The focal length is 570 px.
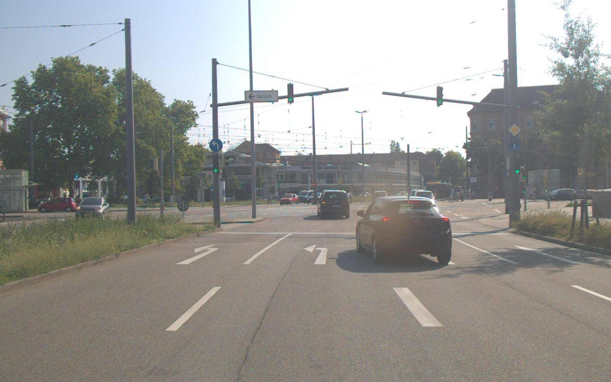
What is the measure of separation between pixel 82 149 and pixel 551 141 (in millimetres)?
71537

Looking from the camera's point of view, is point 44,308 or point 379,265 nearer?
point 44,308

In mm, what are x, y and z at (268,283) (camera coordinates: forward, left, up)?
(9664, 622, -1492)

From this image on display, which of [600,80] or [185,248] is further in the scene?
[600,80]

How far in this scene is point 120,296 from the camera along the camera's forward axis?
27.5 ft

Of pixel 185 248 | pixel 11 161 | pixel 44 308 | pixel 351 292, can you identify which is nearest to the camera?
pixel 44 308

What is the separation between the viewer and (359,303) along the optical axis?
7937mm

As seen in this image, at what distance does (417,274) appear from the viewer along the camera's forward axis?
1093cm

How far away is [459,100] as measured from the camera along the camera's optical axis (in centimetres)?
2642

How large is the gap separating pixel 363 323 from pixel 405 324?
503 millimetres

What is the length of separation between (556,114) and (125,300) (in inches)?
596

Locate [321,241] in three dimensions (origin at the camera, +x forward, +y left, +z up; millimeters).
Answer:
(17929, -501, -1520)

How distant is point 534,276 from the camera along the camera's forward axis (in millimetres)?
10412

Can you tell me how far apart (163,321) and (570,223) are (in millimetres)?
17588

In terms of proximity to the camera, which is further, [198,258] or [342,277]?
[198,258]

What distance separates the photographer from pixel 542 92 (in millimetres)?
19183

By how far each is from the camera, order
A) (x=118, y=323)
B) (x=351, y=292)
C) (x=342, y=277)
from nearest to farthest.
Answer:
(x=118, y=323) → (x=351, y=292) → (x=342, y=277)

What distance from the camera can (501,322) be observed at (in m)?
6.80

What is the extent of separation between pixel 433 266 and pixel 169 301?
6.05m

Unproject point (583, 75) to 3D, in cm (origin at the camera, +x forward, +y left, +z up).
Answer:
(1797, -886, 350)

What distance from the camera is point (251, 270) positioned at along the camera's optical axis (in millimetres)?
11481

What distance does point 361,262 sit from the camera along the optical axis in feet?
41.0

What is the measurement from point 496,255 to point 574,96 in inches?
258
